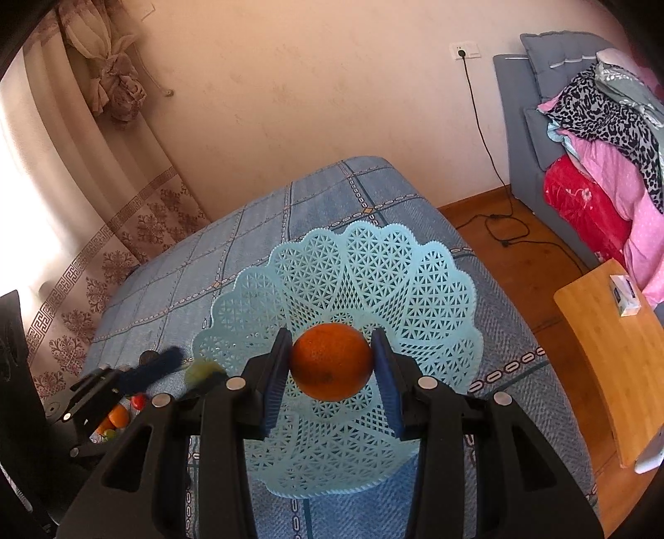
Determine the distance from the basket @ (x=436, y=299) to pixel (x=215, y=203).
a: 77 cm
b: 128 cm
b: 128 cm
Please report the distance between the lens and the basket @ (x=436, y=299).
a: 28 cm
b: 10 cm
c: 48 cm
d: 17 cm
d: 17 cm
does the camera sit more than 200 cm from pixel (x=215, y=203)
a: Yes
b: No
b: No
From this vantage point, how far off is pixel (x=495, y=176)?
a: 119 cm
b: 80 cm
a: 119 cm
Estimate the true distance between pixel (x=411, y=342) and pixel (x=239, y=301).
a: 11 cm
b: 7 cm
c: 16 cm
c: 16 cm
